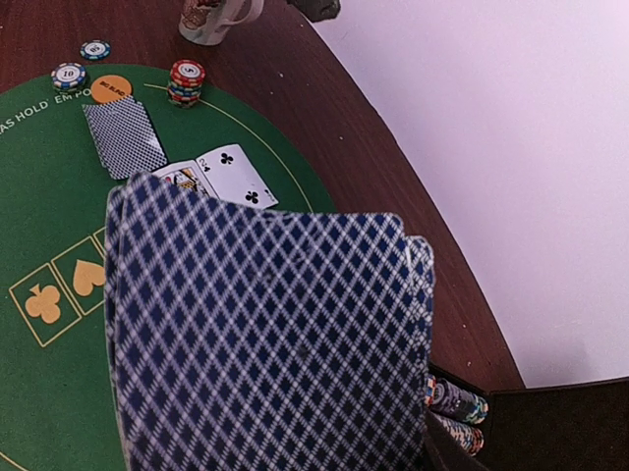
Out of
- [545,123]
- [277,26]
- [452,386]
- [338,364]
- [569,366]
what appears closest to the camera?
[338,364]

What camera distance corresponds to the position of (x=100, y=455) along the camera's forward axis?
0.172 meters

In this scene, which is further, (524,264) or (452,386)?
(524,264)

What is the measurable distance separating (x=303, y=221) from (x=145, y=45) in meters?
0.446

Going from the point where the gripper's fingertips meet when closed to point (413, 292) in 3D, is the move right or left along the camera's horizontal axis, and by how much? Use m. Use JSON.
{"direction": "right", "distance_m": 0.019}

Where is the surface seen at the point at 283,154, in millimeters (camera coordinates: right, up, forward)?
(-44, 96, 402)

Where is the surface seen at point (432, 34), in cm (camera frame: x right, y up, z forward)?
(19.0, 33.0, 46.7)

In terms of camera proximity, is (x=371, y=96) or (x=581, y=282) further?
(x=371, y=96)

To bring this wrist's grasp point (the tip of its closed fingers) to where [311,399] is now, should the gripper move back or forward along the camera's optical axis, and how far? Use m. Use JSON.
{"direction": "back", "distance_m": 0.035}

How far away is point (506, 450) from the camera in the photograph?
31.1 centimetres

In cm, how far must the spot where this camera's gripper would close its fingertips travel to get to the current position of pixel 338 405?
4.0

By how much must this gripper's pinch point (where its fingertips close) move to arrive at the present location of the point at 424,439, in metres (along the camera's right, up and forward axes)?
(0.023, 0.007, -0.027)

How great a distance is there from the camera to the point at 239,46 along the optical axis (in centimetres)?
45.6

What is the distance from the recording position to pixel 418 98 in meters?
0.525

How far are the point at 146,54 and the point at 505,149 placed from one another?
1.741 ft

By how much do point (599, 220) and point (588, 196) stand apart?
1.53 inches

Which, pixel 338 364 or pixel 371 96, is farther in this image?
pixel 371 96

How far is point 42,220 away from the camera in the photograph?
21.8cm

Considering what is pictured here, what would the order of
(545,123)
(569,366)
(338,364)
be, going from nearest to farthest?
(338,364) → (545,123) → (569,366)

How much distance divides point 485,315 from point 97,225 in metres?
0.557

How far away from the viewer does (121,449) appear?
0.184m

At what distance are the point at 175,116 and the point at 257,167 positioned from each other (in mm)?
113

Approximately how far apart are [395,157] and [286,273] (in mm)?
519

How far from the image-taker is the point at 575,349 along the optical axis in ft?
1.400

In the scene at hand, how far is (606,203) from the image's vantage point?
0.352m

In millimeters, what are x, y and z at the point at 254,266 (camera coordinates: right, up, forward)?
(-12, -6, 60)

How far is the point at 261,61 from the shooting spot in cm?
46.9
